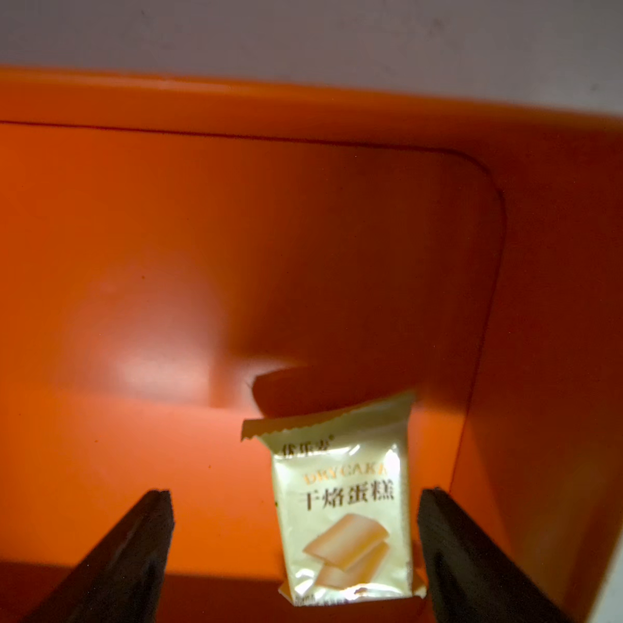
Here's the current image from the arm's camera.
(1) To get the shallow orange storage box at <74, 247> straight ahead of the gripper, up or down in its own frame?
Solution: Up
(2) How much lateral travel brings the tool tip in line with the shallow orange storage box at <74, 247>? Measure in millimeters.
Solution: 67 mm left
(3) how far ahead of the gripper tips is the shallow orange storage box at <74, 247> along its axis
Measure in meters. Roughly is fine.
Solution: About 0.04 m
